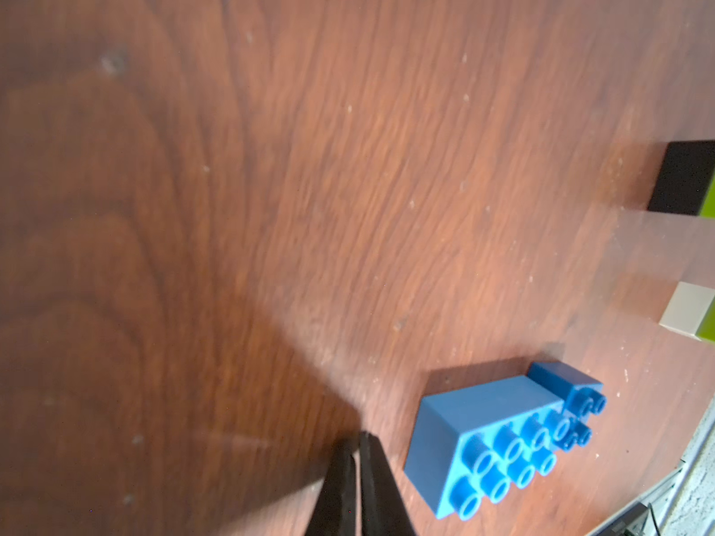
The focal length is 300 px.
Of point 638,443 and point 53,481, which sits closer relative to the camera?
point 53,481

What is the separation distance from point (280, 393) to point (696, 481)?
73.4cm

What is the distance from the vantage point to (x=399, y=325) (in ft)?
0.300

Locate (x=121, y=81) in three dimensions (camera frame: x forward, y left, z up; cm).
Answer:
(4.9, 3.7, 2.8)

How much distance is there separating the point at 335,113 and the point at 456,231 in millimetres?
49

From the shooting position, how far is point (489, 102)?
0.085 m

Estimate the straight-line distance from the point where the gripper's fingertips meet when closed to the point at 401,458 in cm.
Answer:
2.6

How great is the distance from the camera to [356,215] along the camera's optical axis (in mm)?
74

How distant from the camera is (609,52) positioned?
104 mm

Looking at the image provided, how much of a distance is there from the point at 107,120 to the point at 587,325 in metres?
0.199

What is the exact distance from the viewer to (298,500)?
0.091 meters

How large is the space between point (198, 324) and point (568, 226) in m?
0.136

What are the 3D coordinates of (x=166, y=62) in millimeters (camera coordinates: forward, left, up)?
(50, 31, 32)

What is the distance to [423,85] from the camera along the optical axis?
0.074 meters

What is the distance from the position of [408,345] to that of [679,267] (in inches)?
8.87

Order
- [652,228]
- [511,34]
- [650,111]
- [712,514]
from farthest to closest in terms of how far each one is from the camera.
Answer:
[712,514] → [652,228] → [650,111] → [511,34]

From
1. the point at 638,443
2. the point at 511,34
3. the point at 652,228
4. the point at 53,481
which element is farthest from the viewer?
the point at 638,443

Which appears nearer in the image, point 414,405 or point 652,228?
point 414,405

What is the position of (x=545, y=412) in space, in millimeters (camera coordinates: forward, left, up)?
(116, -75, -53)

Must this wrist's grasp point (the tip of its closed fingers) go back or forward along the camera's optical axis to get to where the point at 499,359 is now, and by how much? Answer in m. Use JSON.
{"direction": "forward", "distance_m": 0.029}

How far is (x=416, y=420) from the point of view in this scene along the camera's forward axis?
107 mm

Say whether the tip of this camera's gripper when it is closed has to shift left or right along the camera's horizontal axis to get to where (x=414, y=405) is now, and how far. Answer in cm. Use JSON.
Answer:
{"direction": "right", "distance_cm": 1.8}

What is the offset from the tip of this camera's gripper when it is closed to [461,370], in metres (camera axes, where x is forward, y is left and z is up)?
(0.018, -0.038, 0.015)

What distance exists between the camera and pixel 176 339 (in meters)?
0.062

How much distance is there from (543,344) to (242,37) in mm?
153

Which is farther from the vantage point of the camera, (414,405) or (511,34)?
(414,405)

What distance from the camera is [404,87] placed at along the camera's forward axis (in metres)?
0.072
